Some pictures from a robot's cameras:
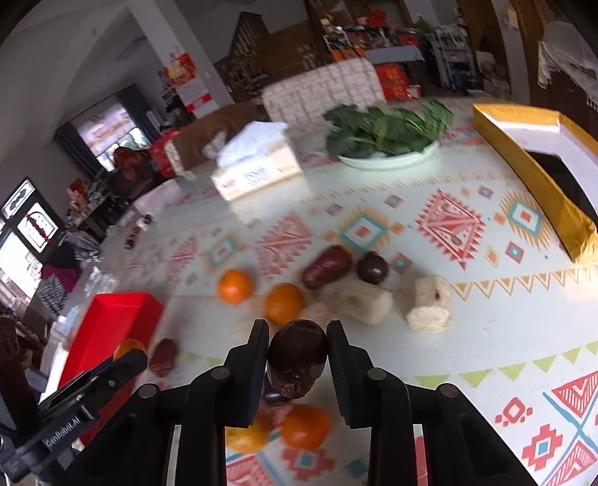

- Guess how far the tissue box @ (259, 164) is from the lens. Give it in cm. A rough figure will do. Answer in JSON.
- {"result_cm": 37}
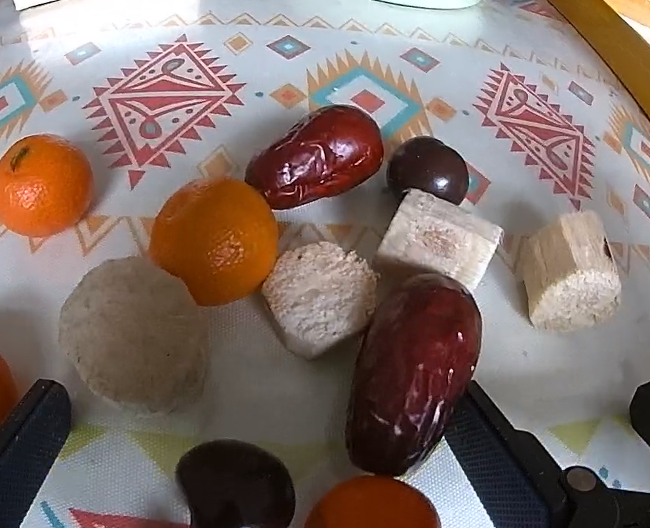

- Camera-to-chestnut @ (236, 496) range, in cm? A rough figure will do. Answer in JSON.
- {"result_cm": 8}
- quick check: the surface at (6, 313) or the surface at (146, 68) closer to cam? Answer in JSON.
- {"result": "surface at (6, 313)"}
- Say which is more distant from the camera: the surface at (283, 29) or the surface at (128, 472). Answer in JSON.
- {"result": "surface at (283, 29)"}
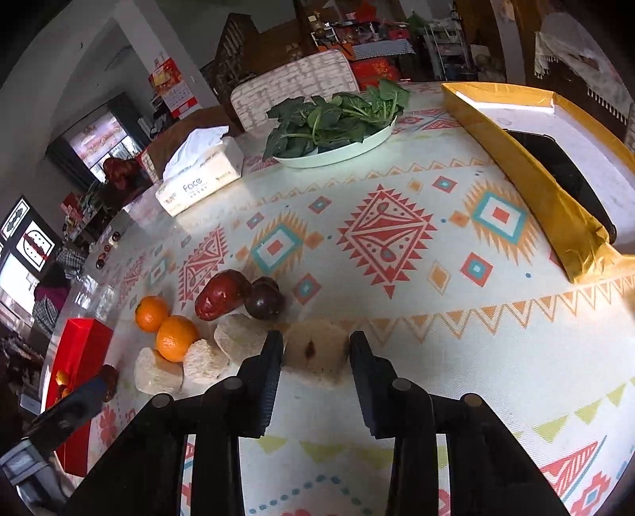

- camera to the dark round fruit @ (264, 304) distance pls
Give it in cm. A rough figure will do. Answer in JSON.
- {"result_cm": 15}
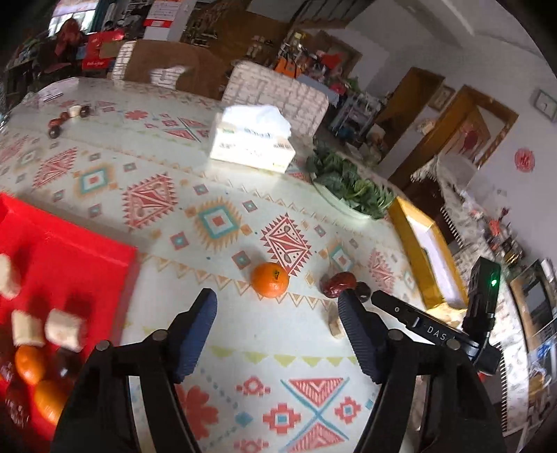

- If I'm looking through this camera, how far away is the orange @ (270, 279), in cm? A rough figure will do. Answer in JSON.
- {"result_cm": 20}
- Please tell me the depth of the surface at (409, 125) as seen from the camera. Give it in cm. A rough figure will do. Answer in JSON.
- {"result_cm": 244}
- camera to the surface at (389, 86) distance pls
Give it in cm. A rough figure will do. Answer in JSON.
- {"result_cm": 297}
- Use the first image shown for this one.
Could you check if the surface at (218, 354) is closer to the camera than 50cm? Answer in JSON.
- {"result": true}
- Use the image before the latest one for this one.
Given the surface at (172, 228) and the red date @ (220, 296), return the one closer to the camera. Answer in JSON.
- {"result": "red date @ (220, 296)"}
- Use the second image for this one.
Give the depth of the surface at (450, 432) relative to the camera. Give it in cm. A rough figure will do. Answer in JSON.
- {"result_cm": 11}
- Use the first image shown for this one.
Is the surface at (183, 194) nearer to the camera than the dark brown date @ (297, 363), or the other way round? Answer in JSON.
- {"result": "dark brown date @ (297, 363)"}
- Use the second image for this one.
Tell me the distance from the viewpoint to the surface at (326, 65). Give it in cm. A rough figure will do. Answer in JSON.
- {"result_cm": 20}
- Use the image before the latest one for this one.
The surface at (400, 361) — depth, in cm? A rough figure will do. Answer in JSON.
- {"result_cm": 12}
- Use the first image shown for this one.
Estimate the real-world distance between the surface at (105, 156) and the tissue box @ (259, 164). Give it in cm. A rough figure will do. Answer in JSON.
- {"result_cm": 636}
